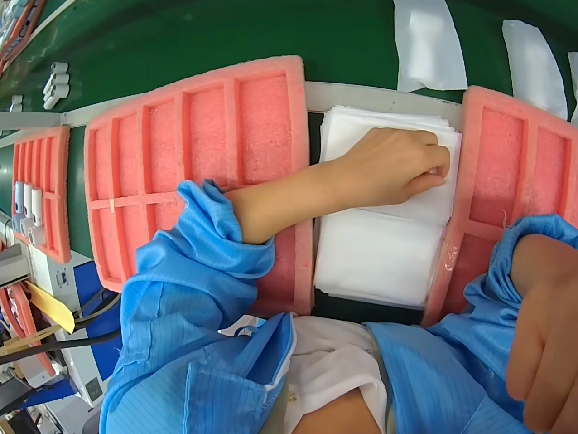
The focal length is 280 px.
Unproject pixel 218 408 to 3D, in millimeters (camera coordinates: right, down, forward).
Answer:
(-46, 120, 141)

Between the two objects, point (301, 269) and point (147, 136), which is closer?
point (301, 269)

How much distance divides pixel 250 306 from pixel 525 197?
14.75 inches

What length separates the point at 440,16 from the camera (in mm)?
237

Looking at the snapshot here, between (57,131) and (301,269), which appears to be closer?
(301,269)

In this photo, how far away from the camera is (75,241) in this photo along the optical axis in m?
0.549

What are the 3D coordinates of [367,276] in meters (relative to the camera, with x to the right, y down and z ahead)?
(0.096, 0.073, 0.327)

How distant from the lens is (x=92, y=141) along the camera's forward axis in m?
0.418

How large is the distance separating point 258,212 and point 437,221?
0.675 ft

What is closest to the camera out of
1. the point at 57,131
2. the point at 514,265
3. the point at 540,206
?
the point at 514,265

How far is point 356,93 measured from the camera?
0.311 m

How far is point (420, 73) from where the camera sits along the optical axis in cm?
27.2

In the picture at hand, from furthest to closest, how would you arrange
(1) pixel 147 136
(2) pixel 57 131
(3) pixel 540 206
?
(2) pixel 57 131 → (1) pixel 147 136 → (3) pixel 540 206

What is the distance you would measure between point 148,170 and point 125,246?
0.150 m

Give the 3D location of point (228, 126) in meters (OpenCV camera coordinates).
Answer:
(-0.075, -0.113, 0.329)

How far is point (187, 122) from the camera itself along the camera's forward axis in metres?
0.353

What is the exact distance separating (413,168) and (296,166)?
13.4cm

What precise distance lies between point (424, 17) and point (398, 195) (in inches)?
9.18

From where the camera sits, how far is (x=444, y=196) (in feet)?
0.944

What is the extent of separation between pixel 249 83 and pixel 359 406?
37.9 cm

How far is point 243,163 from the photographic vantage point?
1.138ft

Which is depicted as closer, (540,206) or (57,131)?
(540,206)

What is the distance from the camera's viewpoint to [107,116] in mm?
403
